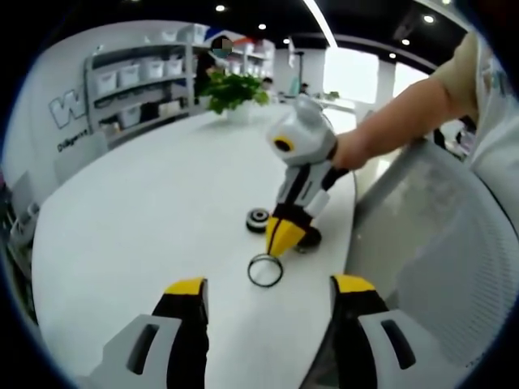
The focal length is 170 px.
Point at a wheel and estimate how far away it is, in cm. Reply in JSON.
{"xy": [256, 220], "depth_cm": 25.8}
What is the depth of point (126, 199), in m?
0.32
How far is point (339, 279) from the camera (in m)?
0.09
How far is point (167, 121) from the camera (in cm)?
221.7
